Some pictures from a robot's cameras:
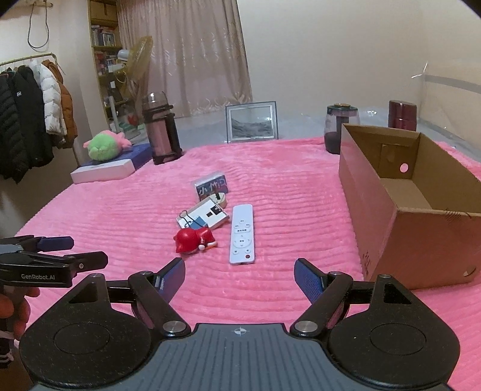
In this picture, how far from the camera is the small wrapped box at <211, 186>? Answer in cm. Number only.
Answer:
50.9
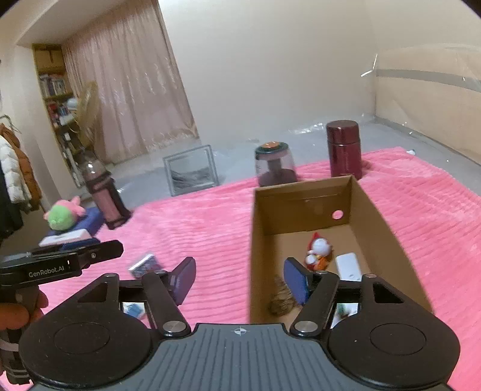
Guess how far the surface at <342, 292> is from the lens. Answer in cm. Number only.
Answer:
8.3
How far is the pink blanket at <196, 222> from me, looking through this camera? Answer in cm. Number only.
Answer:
67.4
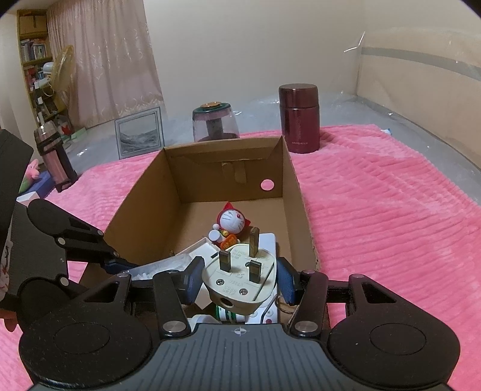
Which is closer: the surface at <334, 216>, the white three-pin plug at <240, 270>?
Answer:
white three-pin plug at <240, 270>
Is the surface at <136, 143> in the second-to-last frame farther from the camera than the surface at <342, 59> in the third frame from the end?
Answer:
yes
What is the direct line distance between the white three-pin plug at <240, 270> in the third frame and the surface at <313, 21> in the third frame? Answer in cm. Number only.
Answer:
143.7
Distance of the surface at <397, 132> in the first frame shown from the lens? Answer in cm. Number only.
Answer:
40.0
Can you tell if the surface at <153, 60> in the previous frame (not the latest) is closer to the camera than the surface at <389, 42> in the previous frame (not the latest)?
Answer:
no
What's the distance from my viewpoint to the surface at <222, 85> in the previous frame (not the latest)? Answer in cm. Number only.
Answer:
122.1
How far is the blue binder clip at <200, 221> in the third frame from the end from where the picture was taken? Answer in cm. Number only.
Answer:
42.6
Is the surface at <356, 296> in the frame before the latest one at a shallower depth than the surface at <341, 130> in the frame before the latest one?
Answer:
yes
